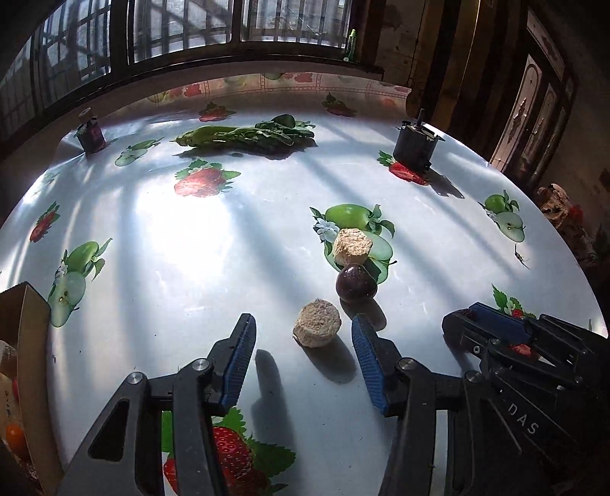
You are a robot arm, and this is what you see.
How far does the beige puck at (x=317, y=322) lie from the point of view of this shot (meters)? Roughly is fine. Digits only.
0.12
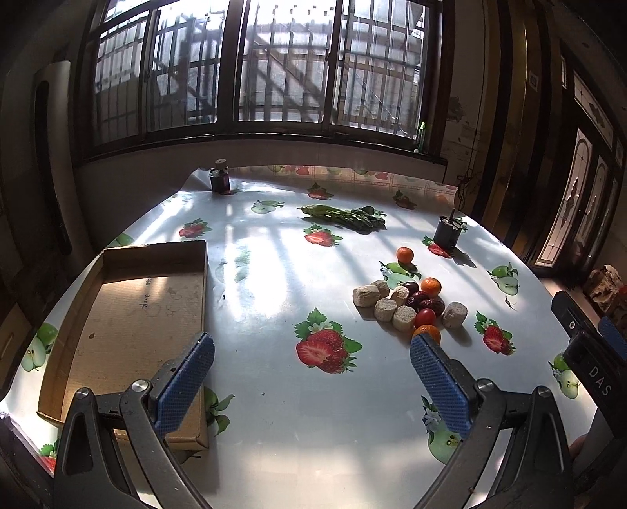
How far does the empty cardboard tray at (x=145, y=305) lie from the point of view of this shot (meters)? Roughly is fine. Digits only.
0.27
